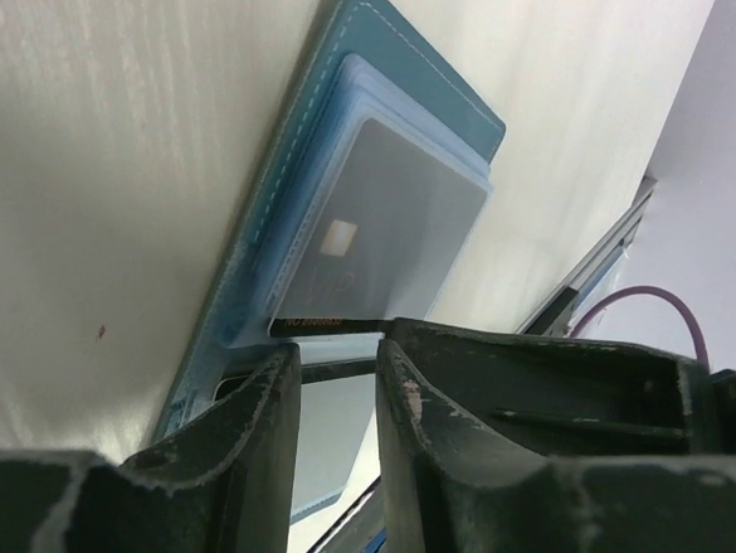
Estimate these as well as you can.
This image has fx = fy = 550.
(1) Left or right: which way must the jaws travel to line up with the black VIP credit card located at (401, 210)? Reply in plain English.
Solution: Hmm, right.
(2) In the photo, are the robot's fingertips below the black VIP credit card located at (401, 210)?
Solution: Yes.
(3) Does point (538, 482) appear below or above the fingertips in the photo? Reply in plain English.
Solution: In the photo, point (538, 482) is below the fingertips.
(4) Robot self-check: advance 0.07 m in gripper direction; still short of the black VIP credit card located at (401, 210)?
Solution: No.
